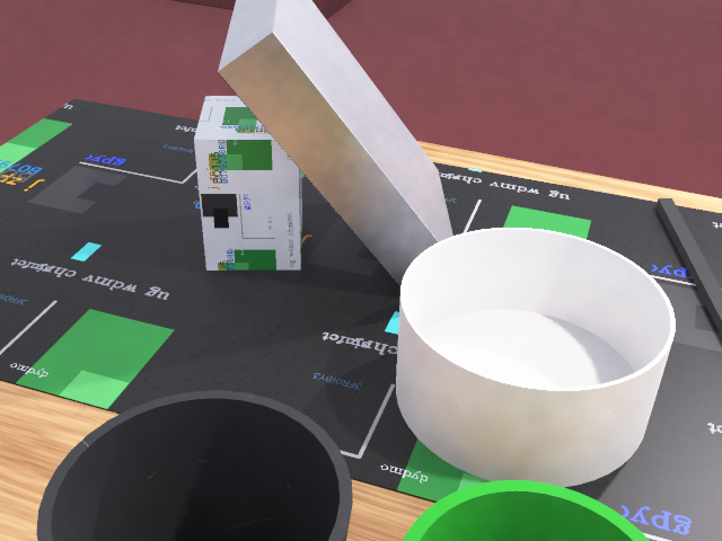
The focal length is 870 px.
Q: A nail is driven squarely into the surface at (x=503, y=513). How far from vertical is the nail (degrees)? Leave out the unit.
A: 88
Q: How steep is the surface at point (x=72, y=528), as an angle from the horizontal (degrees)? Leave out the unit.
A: 84
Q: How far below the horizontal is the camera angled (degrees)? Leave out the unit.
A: 35
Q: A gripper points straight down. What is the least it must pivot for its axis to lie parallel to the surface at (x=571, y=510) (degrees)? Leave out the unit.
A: 2
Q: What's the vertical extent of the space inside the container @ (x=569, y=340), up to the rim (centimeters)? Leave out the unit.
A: 5
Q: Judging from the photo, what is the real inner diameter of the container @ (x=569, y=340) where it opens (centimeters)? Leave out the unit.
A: 11
